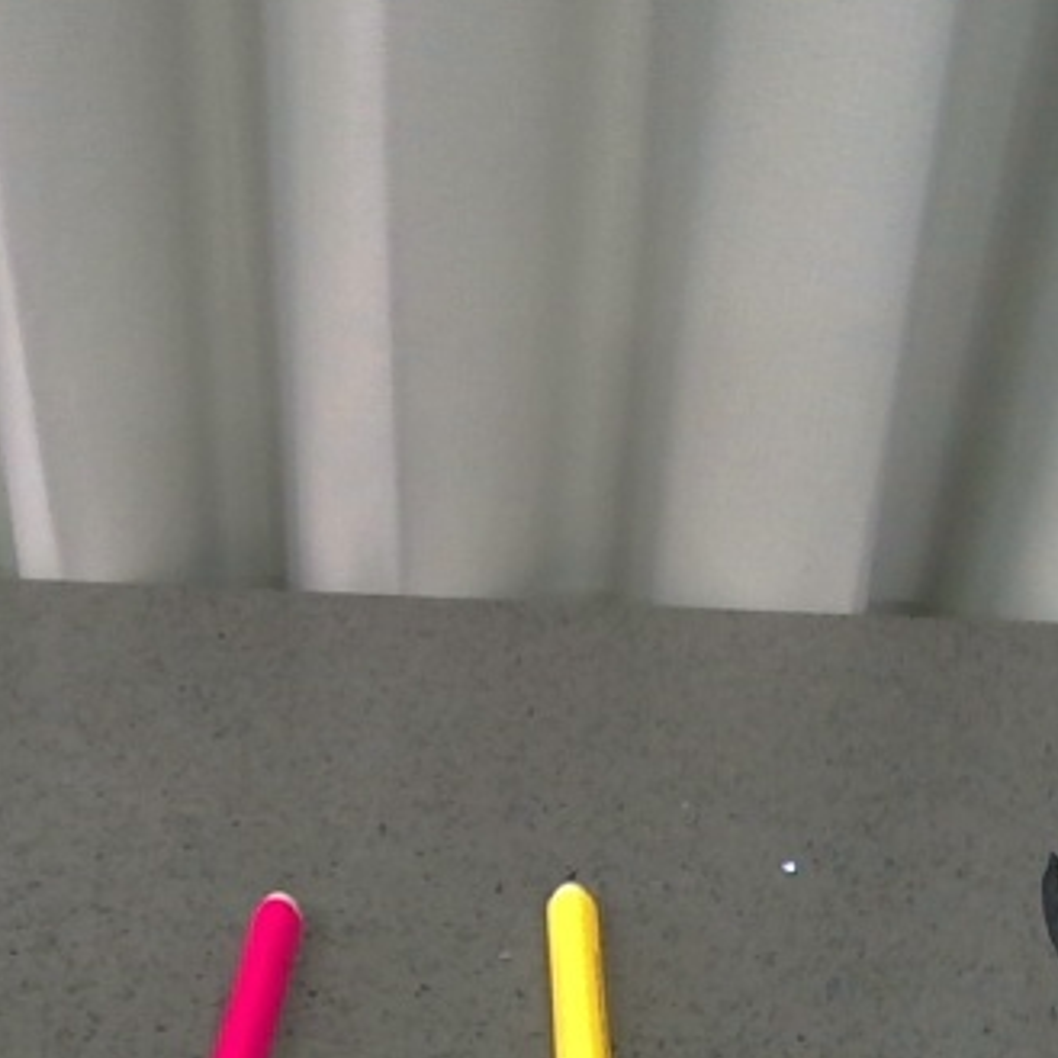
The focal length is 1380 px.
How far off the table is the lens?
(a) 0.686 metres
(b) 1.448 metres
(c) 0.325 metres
(c) 0.325 metres

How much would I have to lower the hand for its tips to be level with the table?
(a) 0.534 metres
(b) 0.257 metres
(b) 0.257 metres

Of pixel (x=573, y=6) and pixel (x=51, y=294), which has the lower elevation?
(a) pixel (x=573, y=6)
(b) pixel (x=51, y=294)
(b) pixel (x=51, y=294)

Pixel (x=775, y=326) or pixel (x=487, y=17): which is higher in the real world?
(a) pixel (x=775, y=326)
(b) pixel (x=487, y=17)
(b) pixel (x=487, y=17)

